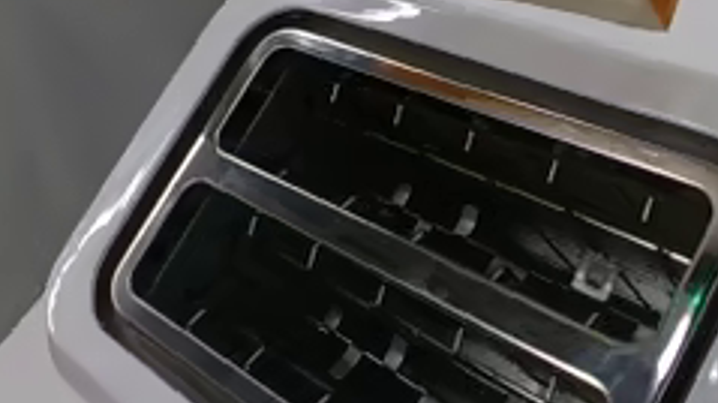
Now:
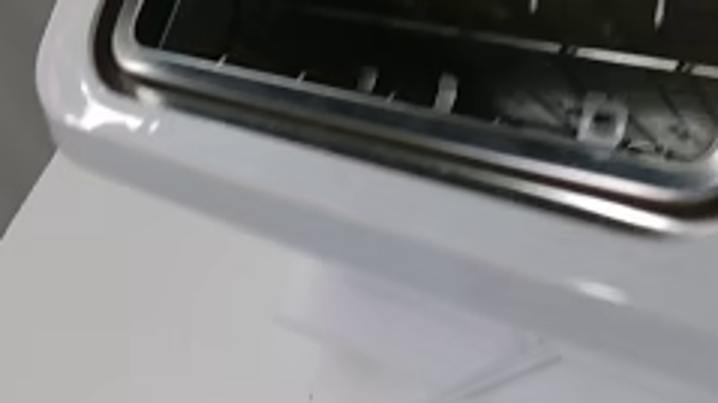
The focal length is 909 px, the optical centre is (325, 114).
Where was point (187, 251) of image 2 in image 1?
hidden
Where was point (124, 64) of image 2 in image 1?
[116, 303]
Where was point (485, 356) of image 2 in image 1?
out of view
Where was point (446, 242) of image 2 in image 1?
out of view
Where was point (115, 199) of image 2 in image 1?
hidden
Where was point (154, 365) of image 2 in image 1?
out of view
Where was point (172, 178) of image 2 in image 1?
out of view
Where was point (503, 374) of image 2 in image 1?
out of view
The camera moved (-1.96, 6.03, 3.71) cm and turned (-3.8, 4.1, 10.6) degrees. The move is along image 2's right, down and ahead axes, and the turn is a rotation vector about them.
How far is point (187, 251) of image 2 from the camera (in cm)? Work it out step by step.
Match in image 1: hidden, so can't triangulate
Depth ≈ 47.8 cm
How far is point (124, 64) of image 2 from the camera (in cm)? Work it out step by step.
Match in image 1: (116, 303)
Lens distortion: small
Corrected for the turn = (116, 303) rotated by (3.8, -4.1, -10.6) degrees = (83, 285)
Parallax in y = 285 − 64 = 221 px
Pixels from centre = 285 − 114 = 171 px
Depth = (focal length × move down − pixels from centre × move ahead) / parallax = (909 × 6.03 − 171 × 3.71) / 221 = (5481.27 − 634.41) / 221 = 4846.86 / 221 = 21.9 cm
